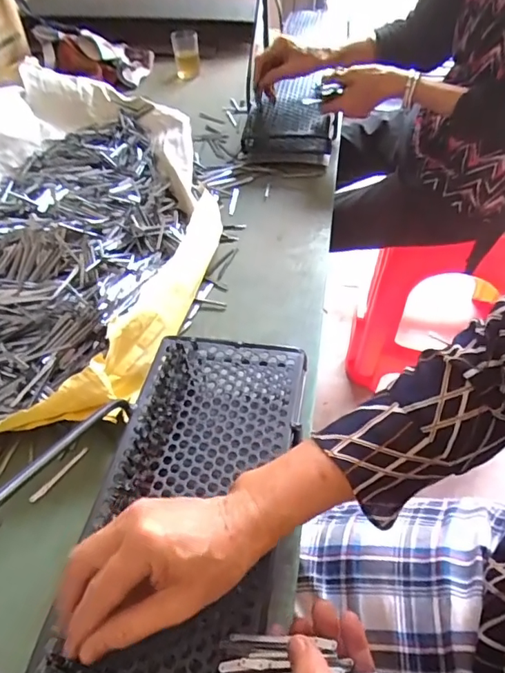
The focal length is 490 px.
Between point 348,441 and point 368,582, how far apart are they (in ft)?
0.591

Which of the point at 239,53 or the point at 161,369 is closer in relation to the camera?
the point at 161,369

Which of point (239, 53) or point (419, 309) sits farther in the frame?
point (419, 309)

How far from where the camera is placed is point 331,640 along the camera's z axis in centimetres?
30.0

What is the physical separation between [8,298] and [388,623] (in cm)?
55.4

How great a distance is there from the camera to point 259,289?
25.50 inches

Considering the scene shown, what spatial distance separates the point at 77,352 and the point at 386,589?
38.3 centimetres

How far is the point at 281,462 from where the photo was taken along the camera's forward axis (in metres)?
0.341

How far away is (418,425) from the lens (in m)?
0.329

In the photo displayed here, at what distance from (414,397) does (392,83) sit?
599 mm

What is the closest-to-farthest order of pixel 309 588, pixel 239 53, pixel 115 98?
pixel 309 588
pixel 115 98
pixel 239 53

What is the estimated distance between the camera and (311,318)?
2.020 ft

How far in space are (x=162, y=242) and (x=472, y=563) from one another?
0.531 meters

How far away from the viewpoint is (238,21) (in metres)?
1.325

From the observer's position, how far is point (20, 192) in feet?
2.448

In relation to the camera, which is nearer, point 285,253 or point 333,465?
point 333,465

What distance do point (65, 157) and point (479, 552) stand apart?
0.875 meters

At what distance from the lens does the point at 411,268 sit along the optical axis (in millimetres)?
991

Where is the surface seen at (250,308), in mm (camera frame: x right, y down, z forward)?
(-3, -36, 625)

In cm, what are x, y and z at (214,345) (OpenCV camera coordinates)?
(-3.8, 0.9, 49.2)

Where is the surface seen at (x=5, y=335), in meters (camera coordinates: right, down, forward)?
(-0.291, -0.001, 0.579)

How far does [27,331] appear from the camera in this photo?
574mm

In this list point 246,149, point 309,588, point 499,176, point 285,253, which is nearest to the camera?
point 309,588
